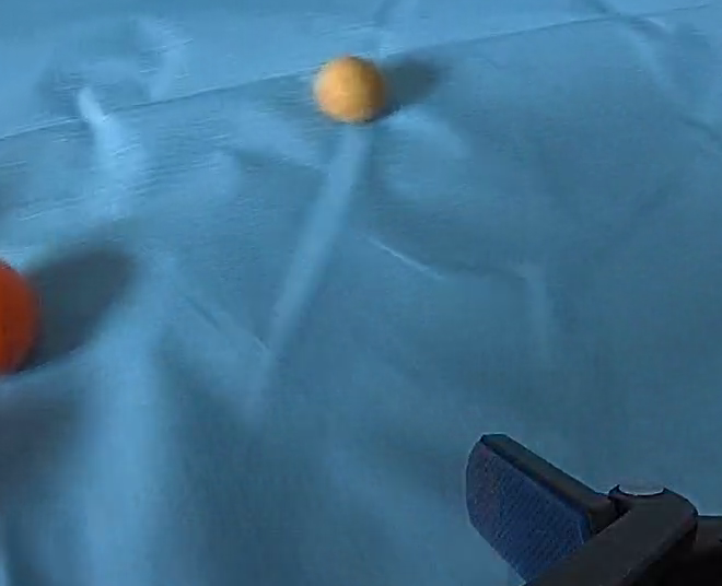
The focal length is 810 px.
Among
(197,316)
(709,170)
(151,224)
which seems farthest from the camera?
(709,170)

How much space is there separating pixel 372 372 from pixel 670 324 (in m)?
0.105

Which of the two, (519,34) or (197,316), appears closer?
(197,316)

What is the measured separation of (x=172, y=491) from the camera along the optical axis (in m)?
0.208

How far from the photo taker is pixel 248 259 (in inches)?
10.32

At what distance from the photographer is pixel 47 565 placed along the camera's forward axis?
190mm

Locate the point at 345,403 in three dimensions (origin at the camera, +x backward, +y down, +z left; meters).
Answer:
(-0.232, 0.031, 0.004)

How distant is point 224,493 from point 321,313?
0.066m

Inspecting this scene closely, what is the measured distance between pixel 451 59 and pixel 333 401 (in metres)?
0.177

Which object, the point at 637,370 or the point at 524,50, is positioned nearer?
the point at 637,370

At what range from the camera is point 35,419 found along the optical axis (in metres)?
0.217

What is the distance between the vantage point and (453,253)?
272mm

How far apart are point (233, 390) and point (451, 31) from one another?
0.678 feet

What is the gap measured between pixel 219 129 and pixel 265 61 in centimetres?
4.6

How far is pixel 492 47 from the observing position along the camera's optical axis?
35.0cm

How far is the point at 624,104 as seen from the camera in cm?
33.6

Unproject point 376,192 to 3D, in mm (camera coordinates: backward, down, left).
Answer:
(-286, -35, -6)

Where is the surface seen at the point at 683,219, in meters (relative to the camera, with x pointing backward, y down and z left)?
(-0.295, -0.026, -0.124)

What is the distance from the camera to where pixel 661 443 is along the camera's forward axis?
233 mm

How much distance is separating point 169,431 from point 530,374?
108 mm

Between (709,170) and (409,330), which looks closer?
(409,330)

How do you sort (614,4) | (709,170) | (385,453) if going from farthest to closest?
(614,4) → (709,170) → (385,453)

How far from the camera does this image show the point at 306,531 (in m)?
0.205
